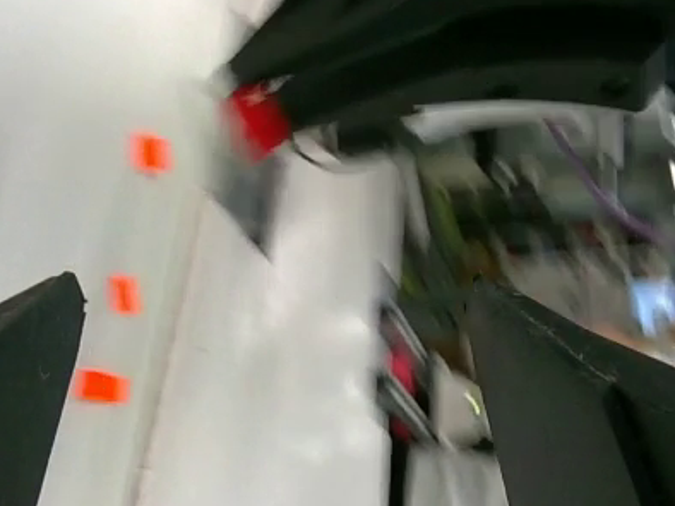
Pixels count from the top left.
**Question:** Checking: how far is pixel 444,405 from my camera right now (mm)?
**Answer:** 1173 mm

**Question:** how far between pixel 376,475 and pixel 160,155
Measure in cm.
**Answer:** 62.7 cm

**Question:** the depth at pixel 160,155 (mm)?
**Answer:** 487 mm

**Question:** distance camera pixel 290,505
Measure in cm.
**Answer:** 66.6 cm

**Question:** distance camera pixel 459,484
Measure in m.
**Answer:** 1.058 m

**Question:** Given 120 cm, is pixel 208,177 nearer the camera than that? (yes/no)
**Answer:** yes

